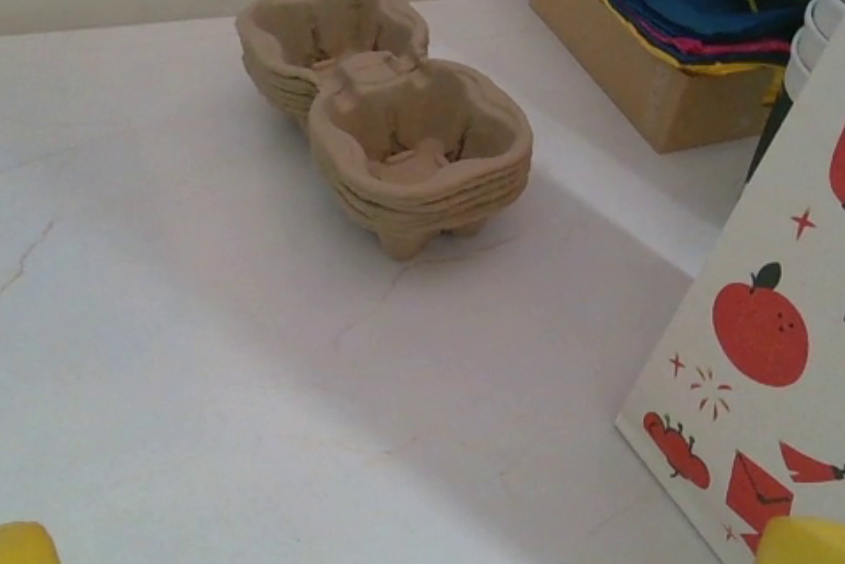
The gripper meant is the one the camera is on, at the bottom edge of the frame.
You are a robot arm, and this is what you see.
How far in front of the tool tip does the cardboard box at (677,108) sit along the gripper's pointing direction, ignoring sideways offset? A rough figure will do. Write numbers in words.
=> thirty-seven centimetres
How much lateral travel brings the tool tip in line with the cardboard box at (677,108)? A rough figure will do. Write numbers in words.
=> right: seventeen centimetres
